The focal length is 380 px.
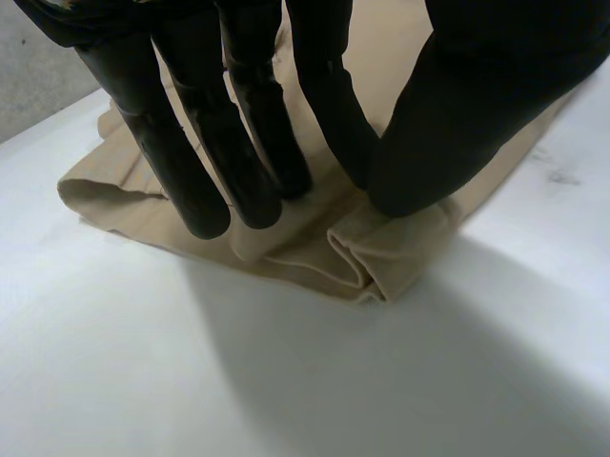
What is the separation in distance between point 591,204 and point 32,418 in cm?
20.5

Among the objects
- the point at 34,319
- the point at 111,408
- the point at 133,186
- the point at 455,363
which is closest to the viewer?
the point at 455,363

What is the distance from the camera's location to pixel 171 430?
114 mm

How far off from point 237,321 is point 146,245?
81 millimetres

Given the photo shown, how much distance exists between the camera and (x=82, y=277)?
7.35 inches

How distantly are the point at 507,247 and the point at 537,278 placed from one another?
0.53 inches

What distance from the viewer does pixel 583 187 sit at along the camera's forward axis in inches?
4.87

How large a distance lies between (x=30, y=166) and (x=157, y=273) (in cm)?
33.3

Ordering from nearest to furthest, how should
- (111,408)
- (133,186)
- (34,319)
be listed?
(111,408)
(34,319)
(133,186)

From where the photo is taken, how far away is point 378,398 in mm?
102

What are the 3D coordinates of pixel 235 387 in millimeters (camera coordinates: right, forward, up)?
(-22, 117, -49)

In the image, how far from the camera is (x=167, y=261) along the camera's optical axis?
173mm

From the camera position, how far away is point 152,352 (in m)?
0.137

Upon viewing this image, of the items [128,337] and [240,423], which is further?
[128,337]

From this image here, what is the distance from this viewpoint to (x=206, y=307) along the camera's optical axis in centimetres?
14.5

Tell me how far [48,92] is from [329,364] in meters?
0.683

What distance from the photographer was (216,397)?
117 mm

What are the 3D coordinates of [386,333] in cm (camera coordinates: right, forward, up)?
(2.4, 11.3, -3.1)

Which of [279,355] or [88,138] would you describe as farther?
[88,138]

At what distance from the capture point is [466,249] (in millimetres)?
123

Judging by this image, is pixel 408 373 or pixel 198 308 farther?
pixel 198 308

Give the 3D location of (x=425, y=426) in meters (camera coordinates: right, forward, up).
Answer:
(0.030, 0.094, -0.049)

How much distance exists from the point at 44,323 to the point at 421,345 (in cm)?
16.6
